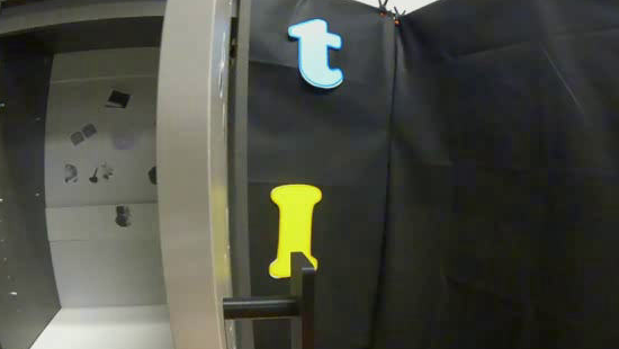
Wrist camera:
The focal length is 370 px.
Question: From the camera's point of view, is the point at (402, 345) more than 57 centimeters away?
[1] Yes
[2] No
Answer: 1

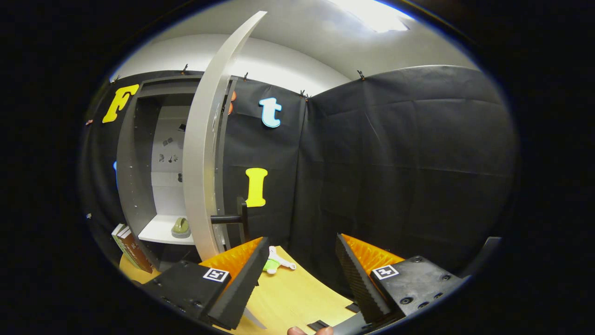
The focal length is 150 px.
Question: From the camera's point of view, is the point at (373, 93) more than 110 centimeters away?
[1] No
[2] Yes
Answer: 1

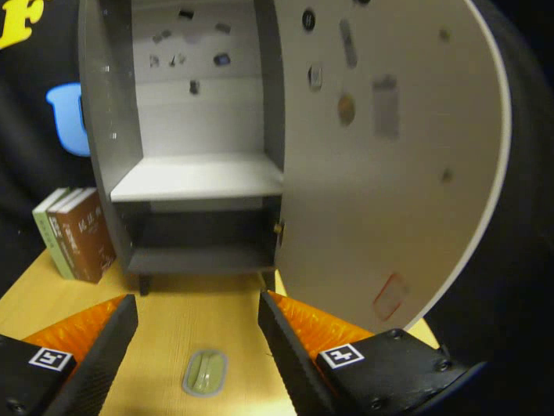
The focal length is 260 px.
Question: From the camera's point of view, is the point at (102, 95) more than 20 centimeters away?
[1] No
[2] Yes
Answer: 2

